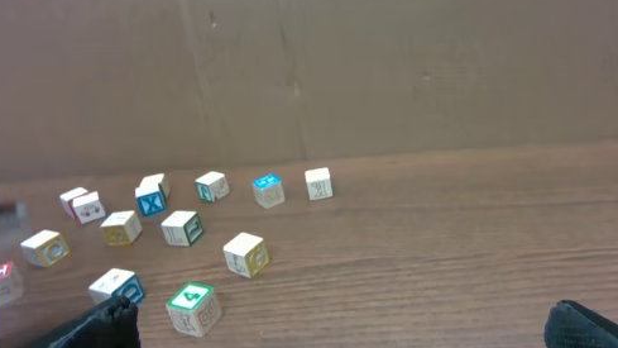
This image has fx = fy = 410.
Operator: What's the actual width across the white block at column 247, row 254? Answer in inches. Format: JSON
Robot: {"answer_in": 1.8}
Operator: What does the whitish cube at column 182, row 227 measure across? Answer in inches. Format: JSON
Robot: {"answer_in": 1.7}
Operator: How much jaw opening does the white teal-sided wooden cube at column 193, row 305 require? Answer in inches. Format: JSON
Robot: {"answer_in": 1.8}
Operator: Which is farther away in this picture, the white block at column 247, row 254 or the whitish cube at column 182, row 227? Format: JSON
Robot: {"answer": "whitish cube"}
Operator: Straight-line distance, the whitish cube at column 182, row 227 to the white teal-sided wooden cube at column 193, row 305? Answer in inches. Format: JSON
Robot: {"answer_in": 5.7}
